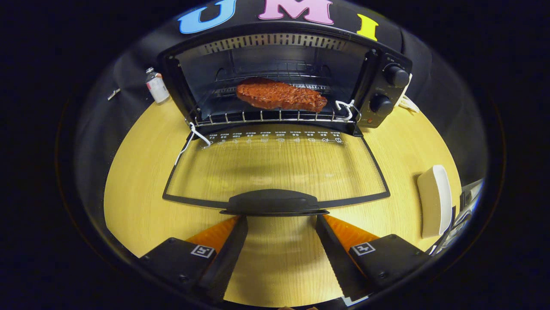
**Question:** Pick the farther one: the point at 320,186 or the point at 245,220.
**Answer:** The point at 320,186.

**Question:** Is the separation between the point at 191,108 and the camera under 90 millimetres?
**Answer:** No.

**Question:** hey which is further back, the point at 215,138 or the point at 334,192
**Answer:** The point at 215,138.

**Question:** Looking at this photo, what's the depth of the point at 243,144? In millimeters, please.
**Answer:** Approximately 215 millimetres.

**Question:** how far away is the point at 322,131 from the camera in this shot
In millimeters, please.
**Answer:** Approximately 227 millimetres.

